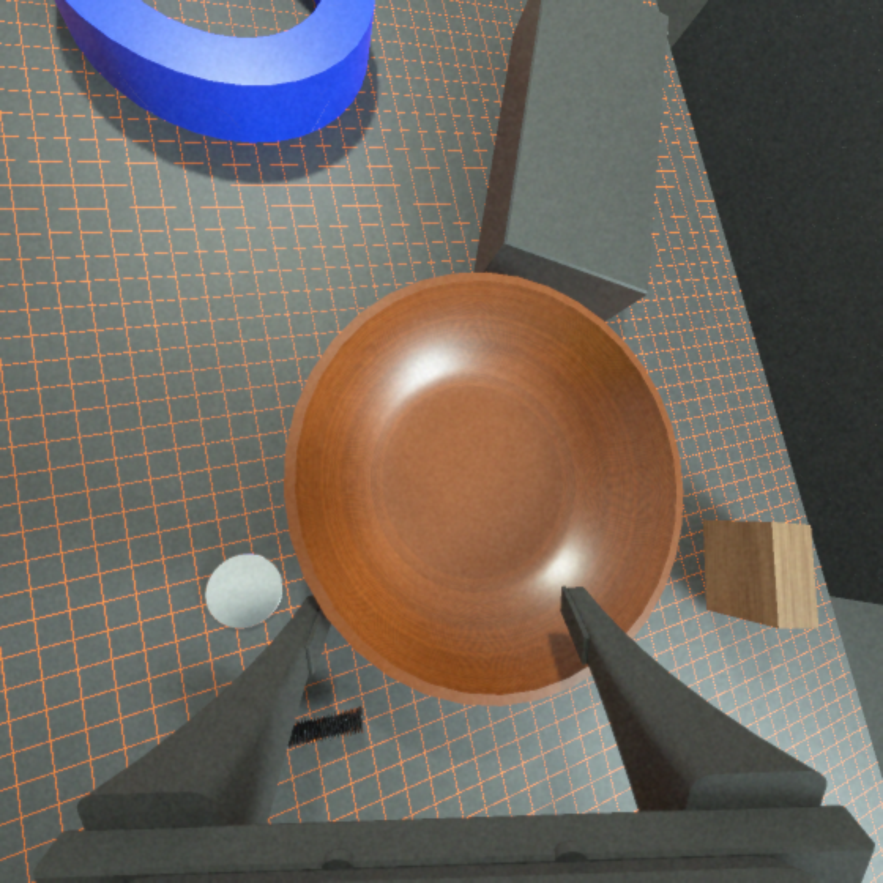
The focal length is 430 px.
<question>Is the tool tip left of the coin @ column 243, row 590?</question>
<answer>No</answer>
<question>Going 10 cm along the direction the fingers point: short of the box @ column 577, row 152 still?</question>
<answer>No</answer>
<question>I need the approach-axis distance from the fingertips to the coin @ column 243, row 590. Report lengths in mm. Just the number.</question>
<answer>8</answer>
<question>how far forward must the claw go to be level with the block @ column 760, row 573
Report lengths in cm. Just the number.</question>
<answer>3.5</answer>
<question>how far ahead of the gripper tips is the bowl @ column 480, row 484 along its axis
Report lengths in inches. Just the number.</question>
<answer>1.7</answer>
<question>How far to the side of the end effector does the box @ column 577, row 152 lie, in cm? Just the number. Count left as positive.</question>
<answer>-5.2</answer>
